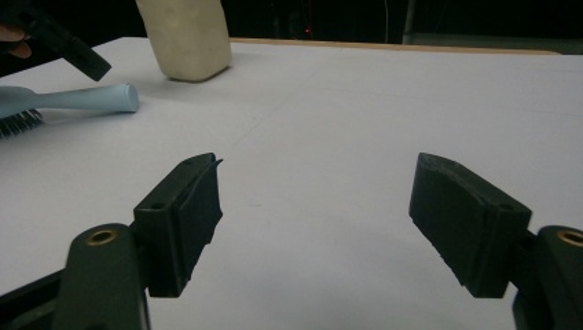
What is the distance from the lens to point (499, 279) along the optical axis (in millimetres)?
73

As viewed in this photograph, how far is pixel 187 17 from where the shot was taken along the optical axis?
1.103 ft

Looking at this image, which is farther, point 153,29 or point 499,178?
point 153,29

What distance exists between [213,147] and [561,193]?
0.244 metres

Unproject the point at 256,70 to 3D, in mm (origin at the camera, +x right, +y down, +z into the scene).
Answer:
(-46, -126, 401)

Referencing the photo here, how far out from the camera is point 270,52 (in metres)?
0.465

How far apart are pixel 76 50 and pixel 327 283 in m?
0.318

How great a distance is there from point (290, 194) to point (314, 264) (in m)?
0.056

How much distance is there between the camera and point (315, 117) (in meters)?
0.283

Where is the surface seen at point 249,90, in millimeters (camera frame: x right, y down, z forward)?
(-49, -88, 351)

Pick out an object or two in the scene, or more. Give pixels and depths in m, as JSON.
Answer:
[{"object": "brush handle", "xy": [83, 98], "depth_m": 0.310}, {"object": "cup", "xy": [186, 37], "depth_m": 0.347}]

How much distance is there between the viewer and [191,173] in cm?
8.4

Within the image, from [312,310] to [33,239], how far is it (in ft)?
0.597

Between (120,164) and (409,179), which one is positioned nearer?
(409,179)

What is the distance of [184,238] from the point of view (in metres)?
0.073

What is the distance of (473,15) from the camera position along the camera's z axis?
4.623 ft

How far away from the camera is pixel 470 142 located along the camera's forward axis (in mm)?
227

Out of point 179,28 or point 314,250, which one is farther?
point 179,28
